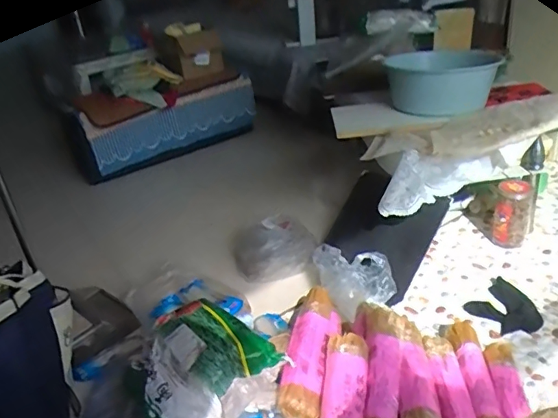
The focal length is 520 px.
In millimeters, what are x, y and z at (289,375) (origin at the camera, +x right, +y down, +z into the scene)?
(23, 356, 1106)

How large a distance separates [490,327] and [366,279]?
1.145ft

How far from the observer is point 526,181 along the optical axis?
1630mm

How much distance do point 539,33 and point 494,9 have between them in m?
0.29

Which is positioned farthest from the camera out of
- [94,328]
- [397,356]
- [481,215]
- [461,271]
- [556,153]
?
[556,153]

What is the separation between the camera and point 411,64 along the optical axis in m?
1.66

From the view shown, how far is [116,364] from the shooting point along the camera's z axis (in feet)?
4.42

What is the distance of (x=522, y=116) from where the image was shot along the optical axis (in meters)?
1.51

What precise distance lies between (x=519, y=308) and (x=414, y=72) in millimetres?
778

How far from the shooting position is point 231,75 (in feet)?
9.39

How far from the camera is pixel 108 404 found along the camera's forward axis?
1.26 m

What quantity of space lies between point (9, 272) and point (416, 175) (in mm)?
1043

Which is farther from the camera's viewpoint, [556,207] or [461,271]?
[556,207]

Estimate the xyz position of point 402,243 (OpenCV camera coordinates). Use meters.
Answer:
(0.359, 0.101, 1.513)

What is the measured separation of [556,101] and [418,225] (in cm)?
57.3

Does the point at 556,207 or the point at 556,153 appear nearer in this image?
the point at 556,207

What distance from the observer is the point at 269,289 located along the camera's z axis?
1633mm

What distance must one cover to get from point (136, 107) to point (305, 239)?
141.5cm

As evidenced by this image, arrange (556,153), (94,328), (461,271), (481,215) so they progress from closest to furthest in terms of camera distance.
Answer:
(94,328) → (461,271) → (481,215) → (556,153)

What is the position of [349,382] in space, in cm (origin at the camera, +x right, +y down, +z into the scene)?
(14.2, 35.2, 105.0)

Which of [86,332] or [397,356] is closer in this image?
[397,356]

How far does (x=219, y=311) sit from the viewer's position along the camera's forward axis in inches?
45.24

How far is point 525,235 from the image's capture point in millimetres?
1685
